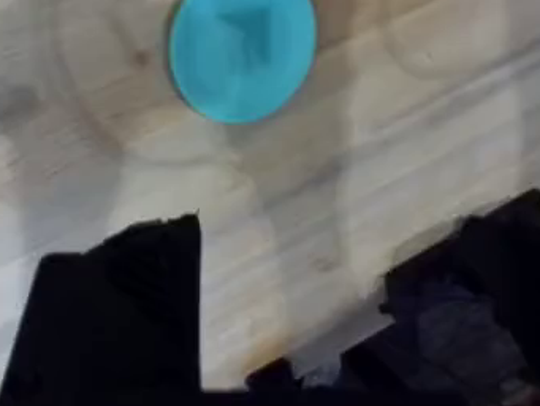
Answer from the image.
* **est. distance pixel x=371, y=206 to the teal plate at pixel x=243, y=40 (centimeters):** 21.1
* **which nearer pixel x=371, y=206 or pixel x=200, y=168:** pixel x=200, y=168
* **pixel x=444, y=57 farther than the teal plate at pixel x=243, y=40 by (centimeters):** 10.3
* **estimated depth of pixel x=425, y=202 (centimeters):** 57.5
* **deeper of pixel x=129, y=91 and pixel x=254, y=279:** pixel x=254, y=279
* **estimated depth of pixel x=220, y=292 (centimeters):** 50.2
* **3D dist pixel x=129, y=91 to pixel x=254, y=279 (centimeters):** 20.8
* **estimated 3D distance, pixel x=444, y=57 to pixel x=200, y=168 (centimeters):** 23.6
